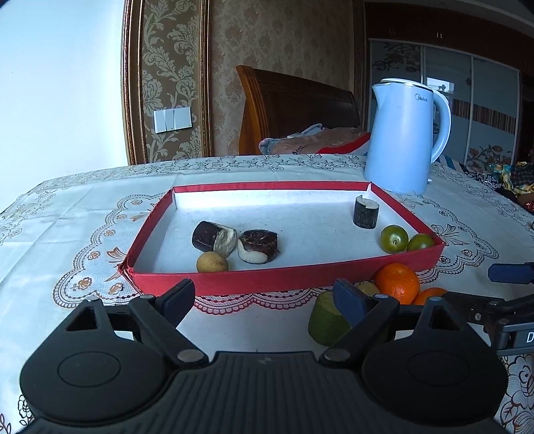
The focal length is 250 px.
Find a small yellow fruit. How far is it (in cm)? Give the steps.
Location: (210, 261)
Opposite edges: (196, 262), (227, 261)
Apparent size = √((227 − 196)² + (262 − 261)²) = 31 px
Physical size ≈ 2.8 cm
Depth = focal length × physical size ÷ apparent size = 250 × 2.8 ÷ 31 = 22.6 cm
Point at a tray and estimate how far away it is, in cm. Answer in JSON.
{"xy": [321, 246], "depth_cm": 27.8}
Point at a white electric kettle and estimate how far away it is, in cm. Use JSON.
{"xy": [401, 154], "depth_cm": 42.9}
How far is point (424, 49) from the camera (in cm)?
235.1
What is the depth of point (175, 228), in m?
0.309
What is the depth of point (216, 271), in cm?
20.9
